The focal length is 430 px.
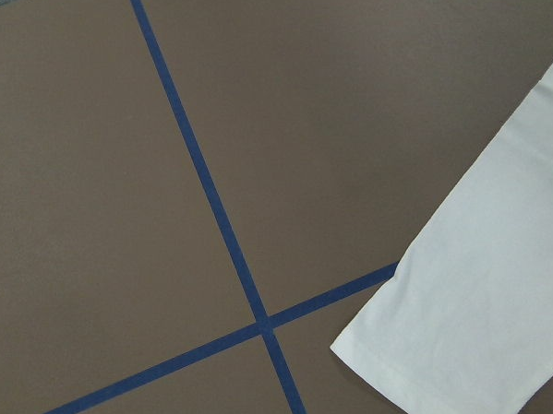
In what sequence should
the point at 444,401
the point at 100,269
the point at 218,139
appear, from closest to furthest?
the point at 444,401, the point at 100,269, the point at 218,139

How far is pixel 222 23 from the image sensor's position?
0.410m

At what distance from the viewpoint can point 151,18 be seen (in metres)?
0.415

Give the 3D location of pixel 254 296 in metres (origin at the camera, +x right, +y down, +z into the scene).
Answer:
(-0.018, 0.071, 0.342)

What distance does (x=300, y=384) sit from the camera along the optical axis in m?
0.323

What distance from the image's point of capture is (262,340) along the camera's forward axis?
33.2 centimetres

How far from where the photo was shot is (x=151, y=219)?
36.1 centimetres

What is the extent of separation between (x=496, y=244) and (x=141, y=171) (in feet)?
0.984

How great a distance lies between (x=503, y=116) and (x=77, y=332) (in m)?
0.399

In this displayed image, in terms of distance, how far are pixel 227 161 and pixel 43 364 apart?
0.719 feet

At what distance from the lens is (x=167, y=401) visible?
1.060 ft

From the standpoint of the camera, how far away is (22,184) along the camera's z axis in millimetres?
374

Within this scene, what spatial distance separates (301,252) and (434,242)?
0.107 meters

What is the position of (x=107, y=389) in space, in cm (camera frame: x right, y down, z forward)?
(-13.0, 14.1, 32.7)

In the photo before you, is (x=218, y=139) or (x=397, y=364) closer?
(x=397, y=364)

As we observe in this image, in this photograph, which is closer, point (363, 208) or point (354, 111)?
point (363, 208)

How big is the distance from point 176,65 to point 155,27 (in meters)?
0.048

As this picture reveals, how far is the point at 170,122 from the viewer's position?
0.385m

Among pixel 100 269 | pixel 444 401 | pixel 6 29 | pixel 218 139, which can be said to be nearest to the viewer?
pixel 444 401

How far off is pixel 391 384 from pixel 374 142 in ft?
0.639

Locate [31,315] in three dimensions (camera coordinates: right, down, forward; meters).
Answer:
(-0.198, 0.088, 0.344)

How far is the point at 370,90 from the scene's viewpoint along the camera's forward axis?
1.264ft

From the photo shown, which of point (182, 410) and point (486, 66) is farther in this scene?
point (486, 66)
